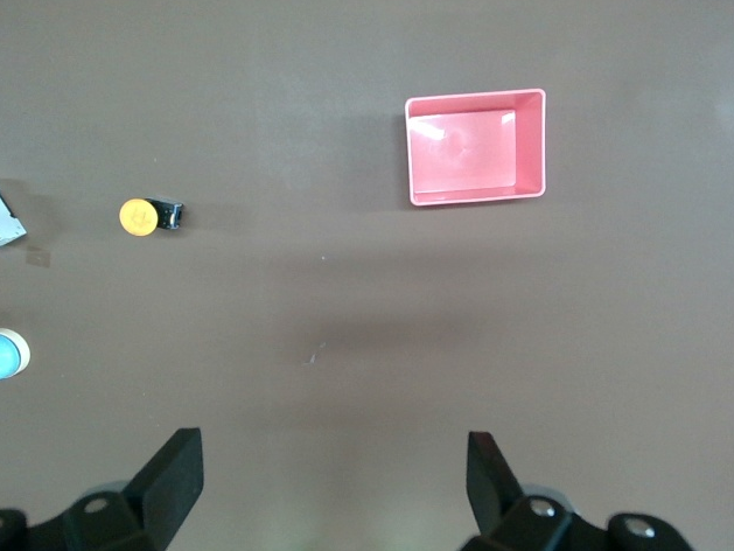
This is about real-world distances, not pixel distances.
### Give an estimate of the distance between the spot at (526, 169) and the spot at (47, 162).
56.5 cm.

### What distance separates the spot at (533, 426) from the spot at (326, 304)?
33.2 cm.

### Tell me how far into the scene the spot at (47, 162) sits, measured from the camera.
53.6 cm.

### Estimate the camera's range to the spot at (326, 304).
57.7 cm.

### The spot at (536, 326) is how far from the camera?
58.6 cm.

